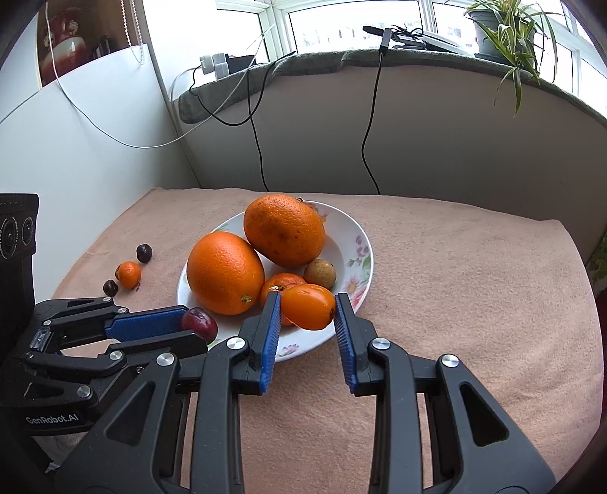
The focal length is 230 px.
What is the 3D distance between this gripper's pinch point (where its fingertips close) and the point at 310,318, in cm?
2.0

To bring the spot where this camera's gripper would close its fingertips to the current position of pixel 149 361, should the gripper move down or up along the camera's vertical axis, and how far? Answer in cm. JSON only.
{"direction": "down", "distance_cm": 1.9}

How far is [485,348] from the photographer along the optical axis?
12.6cm

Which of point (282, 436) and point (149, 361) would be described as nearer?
point (149, 361)

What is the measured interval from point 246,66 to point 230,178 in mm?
287

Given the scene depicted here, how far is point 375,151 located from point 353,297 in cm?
30.8

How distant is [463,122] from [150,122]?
0.678 m

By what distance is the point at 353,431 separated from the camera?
0.365ft

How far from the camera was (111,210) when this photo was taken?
0.395 meters

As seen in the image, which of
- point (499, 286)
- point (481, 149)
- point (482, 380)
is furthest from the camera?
point (481, 149)

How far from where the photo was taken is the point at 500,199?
1.079 ft

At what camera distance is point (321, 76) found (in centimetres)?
32.4

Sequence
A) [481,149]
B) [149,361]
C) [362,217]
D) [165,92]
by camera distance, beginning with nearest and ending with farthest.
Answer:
1. [149,361]
2. [362,217]
3. [481,149]
4. [165,92]

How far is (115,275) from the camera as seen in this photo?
0.281 meters

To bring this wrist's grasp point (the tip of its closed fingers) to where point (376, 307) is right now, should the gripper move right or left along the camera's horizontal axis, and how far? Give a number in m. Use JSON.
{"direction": "right", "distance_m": 0.058}

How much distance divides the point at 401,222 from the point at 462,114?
23.4 cm

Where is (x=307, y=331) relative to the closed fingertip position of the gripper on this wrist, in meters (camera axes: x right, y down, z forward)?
(0.001, 0.027, 0.024)

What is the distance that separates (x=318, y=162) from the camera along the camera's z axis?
17.25 inches

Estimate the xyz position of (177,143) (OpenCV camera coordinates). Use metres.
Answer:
(-0.354, -0.268, 0.541)

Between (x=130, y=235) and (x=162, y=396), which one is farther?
(x=130, y=235)

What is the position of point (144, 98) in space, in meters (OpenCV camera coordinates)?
(-0.401, -0.351, 0.399)

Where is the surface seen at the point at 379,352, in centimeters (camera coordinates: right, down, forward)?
(2.7, 4.0, 7.4)

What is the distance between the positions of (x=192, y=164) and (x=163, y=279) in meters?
0.453

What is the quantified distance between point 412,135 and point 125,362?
0.437 m

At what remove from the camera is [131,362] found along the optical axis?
73 millimetres

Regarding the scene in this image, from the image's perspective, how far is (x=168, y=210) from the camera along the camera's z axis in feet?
1.263

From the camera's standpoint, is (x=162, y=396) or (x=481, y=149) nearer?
(x=162, y=396)
